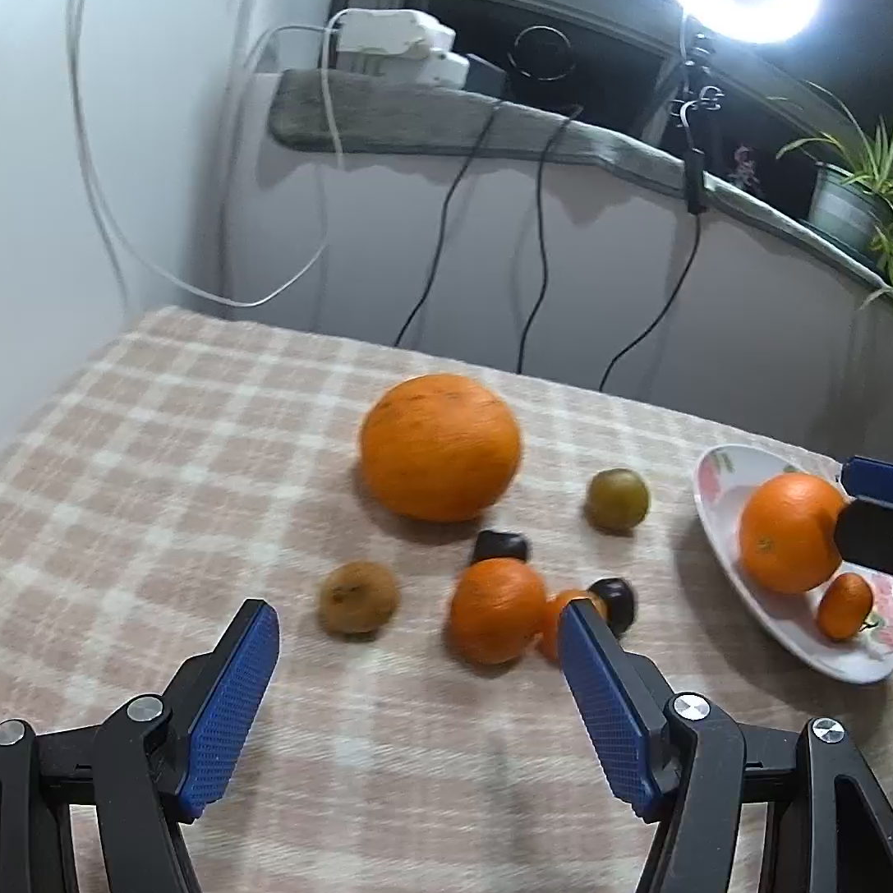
To get the green fruit located at (617, 499) to the horizontal middle of the wrist-camera image, which way does it need to be moved sideways? Left.
The power strip located at (394, 43): which way does the green fruit located at (617, 499) have to move to get there, right or left? Left.
in terms of distance from the camera, is the mandarin located at (499, 611) farther or closer than the power strip located at (394, 43)? Closer.
At a 0.07 meters opening, is the brown kiwi located at (359, 600) narrow enough for the gripper fingers? True or false? True.
Toward the power strip located at (394, 43): does the brown kiwi located at (359, 600) go closer to the camera or farther from the camera? Farther.
From the camera's view, compared with the green fruit located at (617, 499), is the brown kiwi located at (359, 600) right or left? Left.
